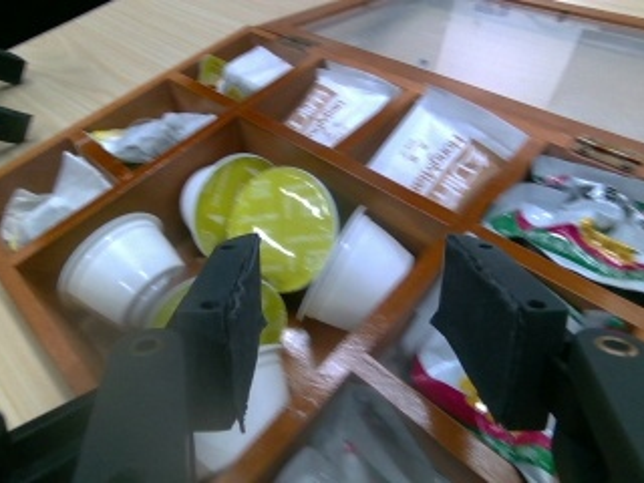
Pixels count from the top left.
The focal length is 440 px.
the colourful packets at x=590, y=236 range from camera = 15.6 cm
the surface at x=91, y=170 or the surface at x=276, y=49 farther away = the surface at x=276, y=49
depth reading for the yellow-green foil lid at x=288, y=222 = 18.4 cm
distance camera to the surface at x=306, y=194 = 18.3 cm
